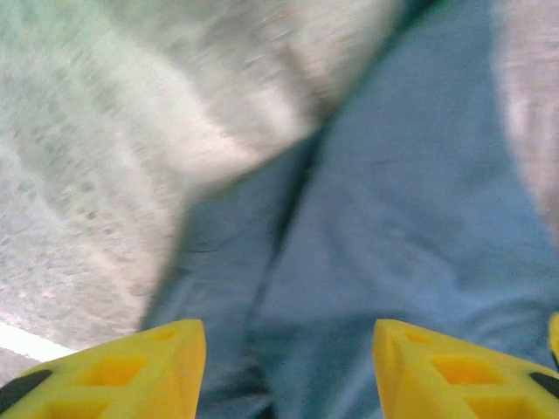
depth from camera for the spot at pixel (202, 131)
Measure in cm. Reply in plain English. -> Estimated at 13.4 centimetres.
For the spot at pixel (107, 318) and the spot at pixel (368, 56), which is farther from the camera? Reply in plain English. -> That would be the spot at pixel (368, 56).
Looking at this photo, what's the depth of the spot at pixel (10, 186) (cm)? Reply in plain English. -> 10.7 centimetres.
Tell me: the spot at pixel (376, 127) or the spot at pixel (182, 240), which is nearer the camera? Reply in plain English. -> Pretty sure it's the spot at pixel (182, 240).
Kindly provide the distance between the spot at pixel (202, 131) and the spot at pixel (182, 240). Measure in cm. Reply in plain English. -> My estimate is 4.5 centimetres.
